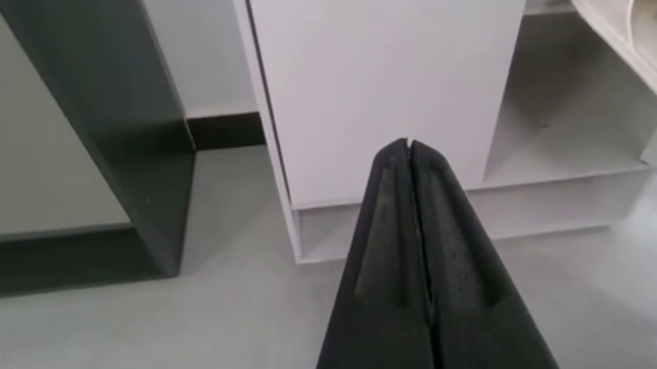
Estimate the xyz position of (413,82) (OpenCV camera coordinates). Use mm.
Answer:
(94, -112, 532)

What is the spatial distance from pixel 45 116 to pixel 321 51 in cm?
28.8

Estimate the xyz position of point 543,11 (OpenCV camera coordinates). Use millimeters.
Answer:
(254, -205, 558)

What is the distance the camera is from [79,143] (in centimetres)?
55.3

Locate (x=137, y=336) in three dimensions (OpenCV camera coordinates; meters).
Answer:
(-0.267, 0.215, 0.720)

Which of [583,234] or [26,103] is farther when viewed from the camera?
[583,234]

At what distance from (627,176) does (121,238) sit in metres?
0.738

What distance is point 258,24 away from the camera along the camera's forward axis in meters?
0.468

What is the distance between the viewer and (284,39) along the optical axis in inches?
18.99

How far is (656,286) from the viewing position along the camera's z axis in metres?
0.715

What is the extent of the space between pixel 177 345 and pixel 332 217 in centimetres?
29.1

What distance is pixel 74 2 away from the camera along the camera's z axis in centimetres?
55.2

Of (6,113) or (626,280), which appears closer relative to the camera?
(6,113)

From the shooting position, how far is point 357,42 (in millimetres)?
491

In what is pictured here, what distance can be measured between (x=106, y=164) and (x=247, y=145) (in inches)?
15.09

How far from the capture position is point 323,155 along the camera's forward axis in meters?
0.610

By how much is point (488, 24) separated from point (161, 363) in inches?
23.62

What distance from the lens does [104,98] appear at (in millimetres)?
601

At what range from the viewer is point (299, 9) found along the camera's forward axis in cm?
45.8

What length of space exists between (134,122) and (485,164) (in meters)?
0.471

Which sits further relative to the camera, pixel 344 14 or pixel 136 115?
pixel 136 115
